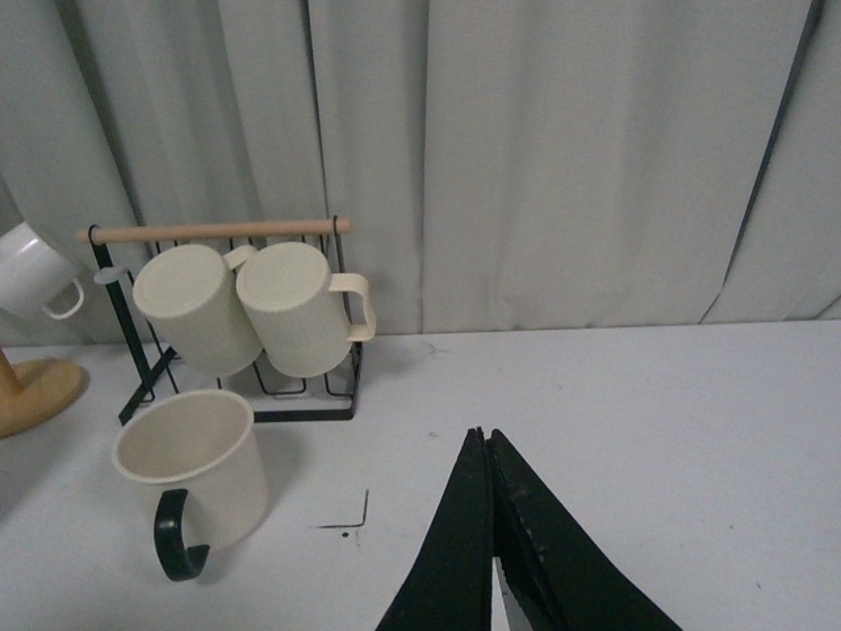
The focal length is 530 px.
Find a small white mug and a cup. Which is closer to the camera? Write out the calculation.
Small white mug: at (36, 272), depth ~ 46.8 cm
Cup: at (188, 454), depth ~ 41.5 cm
Depths: 41.5 < 46.8
Closer: cup
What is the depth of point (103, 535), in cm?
39.4
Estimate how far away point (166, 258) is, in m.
0.425
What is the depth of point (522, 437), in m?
0.472
